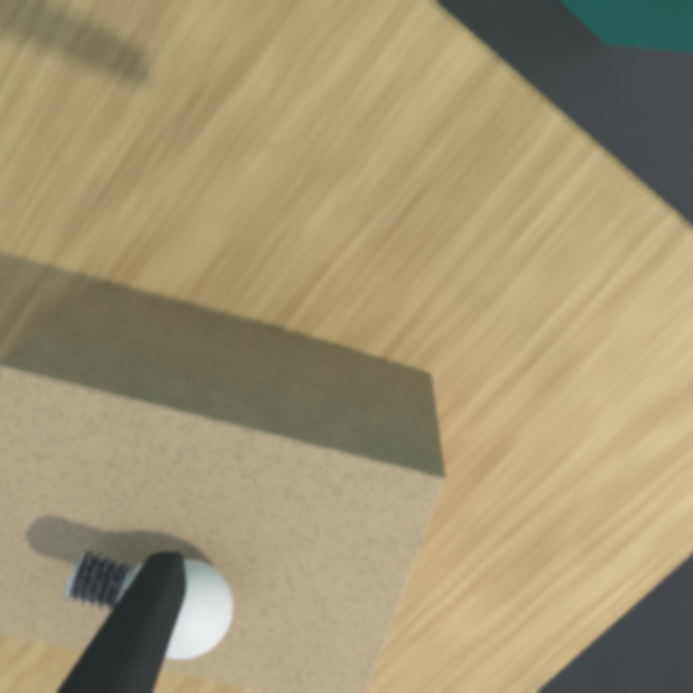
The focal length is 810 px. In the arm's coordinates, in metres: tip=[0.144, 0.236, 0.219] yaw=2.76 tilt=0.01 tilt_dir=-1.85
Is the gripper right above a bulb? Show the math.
Bulb: at (197, 612)
Where the gripper would land: (429, 250)
Error right in the image ~ -0.075 m
Error up in the image ~ -0.083 m
Image right, in the arm's axes = (cos(yaw), sin(yaw)) = (cos(2.76), sin(2.76)) = (-0.928, 0.372)
Image up, in the arm's axes = (-sin(yaw), cos(yaw)) = (-0.372, -0.928)
Move = error right * image right + error up * image up = -0.075 * (-0.928, 0.372) + (-0.083) * (-0.372, -0.928) = (0.100, 0.049) m
Target = tip + move = (0.144, 0.236) + (0.100, 0.049) = (0.244, 0.285) m
Length of the move = sqrt(0.100**2 + 0.049**2) = 0.111 m
Lined up (within 0.02 m)? 0.111 >= 0.02, so no
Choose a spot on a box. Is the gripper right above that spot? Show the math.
Box: at (210, 482)
Where the gripper would land: (429, 250)
Error right in the image ~ -0.073 m
Error up in the image ~ -0.053 m
Image right, in the arm's axes = (cos(yaw), sin(yaw)) = (cos(2.76), sin(2.76)) = (-0.928, 0.372)
Image up, in the arm's axes = (-sin(yaw), cos(yaw)) = (-0.372, -0.928)
Move = error right * image right + error up * image up = -0.073 * (-0.928, 0.372) + (-0.053) * (-0.372, -0.928) = (0.087, 0.022) m
Target = tip + move = (0.144, 0.236) + (0.087, 0.022) = (0.231, 0.258) m
Length of the move = sqrt(0.087**2 + 0.022**2) = 0.090 m
Lined up (within 0.02 m)? 0.090 >= 0.02, so no
